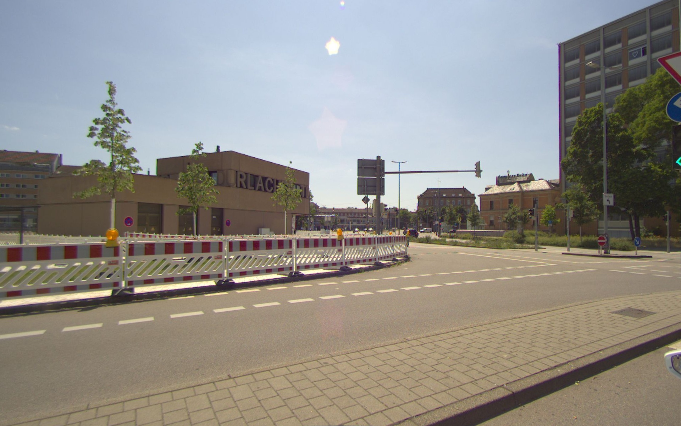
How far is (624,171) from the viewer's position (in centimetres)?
3639

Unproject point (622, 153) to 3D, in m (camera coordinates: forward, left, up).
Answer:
(38.42, -30.74, 6.53)

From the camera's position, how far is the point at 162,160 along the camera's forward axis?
3221 centimetres

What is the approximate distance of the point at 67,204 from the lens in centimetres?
2269

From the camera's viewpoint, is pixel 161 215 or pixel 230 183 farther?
pixel 230 183

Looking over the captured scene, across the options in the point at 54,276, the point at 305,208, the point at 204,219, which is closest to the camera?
the point at 54,276

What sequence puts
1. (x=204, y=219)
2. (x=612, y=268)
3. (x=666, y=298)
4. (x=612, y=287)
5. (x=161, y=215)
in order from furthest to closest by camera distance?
(x=204, y=219) > (x=161, y=215) > (x=612, y=268) > (x=612, y=287) > (x=666, y=298)

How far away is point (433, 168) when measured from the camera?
81.4ft

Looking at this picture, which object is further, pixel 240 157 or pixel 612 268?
pixel 240 157

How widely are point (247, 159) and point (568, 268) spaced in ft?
85.4

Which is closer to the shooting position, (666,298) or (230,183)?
(666,298)

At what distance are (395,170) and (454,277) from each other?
15.2 metres

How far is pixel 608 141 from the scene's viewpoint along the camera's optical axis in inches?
1514

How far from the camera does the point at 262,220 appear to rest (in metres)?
33.0

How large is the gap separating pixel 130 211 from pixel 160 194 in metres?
2.37

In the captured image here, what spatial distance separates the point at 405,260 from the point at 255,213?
2018cm

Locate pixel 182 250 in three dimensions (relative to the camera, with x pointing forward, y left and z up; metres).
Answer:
(8.26, 3.79, -0.80)

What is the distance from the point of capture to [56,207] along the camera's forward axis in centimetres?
2319

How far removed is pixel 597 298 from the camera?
607 cm

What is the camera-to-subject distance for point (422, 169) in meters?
24.7

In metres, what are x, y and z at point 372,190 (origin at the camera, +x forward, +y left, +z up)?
(23.81, -2.00, 1.66)

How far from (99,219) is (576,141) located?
165 feet

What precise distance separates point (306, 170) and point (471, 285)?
111 feet
